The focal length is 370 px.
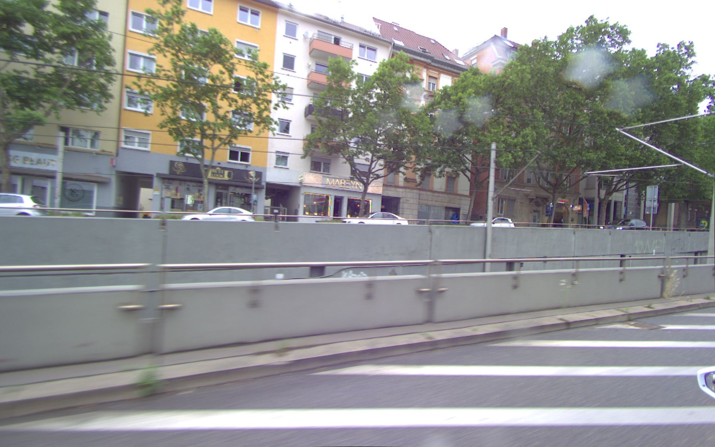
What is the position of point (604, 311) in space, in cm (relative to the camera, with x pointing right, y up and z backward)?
(427, -143, -639)

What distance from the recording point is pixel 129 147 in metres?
27.2

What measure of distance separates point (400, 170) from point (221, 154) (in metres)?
14.7

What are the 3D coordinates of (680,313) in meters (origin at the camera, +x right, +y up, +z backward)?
(6.16, -1.62, -7.07)

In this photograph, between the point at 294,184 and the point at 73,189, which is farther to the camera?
the point at 294,184

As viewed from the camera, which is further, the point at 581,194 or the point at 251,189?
the point at 581,194

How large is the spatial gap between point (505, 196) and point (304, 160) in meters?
24.4

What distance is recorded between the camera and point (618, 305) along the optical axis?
6819mm

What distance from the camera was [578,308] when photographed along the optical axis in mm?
6501

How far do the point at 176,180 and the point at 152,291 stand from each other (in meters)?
20.1

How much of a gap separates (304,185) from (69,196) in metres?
17.0

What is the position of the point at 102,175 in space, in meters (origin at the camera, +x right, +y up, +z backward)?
(-18.52, 3.50, -26.33)

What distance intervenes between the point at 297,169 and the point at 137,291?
2284cm

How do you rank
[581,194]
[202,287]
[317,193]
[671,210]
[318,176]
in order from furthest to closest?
[671,210], [581,194], [317,193], [318,176], [202,287]

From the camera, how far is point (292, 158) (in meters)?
32.3

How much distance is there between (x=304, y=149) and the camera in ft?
88.8

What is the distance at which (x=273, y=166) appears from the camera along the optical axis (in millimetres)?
31625

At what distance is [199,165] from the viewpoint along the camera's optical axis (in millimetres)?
29111

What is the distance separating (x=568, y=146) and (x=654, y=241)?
18.3 meters

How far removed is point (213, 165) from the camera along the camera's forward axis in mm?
29513

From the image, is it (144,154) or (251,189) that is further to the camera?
(144,154)

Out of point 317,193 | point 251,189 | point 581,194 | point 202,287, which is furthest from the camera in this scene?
point 581,194

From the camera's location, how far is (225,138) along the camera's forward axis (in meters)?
25.4
